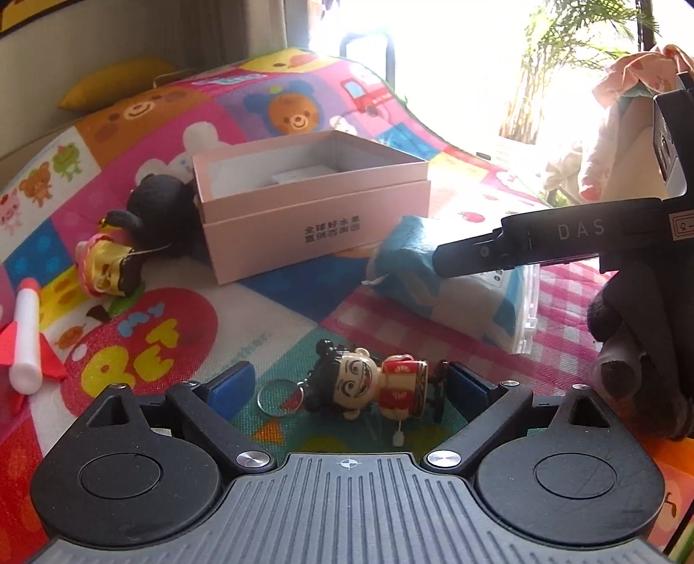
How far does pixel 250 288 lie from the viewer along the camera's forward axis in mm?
234

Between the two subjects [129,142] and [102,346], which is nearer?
[102,346]

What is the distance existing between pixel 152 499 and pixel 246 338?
0.154m

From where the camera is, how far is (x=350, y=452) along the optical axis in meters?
0.134

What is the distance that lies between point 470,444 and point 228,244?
20.3cm

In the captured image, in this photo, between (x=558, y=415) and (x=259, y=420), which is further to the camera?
(x=259, y=420)

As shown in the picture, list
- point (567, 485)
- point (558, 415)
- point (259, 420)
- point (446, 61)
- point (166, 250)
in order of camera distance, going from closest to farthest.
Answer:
1. point (567, 485)
2. point (558, 415)
3. point (259, 420)
4. point (166, 250)
5. point (446, 61)

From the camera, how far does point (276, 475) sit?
0.056 m

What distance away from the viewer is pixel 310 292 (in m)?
0.229

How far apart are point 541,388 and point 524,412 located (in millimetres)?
95

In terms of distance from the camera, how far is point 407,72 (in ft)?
7.067

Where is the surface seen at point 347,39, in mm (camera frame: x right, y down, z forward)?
(0, -2331, 2409)

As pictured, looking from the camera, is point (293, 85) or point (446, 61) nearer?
point (293, 85)

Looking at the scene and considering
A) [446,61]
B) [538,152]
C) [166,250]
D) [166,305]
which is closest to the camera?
[166,305]

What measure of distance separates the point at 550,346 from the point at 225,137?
1.462 feet

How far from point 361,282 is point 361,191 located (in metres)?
0.072

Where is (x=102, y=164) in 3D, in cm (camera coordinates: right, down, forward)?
(-32.8, -16.3, 31.8)

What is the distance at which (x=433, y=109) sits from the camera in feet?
6.934

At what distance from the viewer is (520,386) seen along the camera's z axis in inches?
3.59

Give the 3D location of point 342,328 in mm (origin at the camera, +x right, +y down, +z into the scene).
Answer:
(-3, 26, 200)

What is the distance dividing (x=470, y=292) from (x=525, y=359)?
56mm

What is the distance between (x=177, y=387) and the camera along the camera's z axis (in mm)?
89

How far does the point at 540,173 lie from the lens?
97.8 centimetres
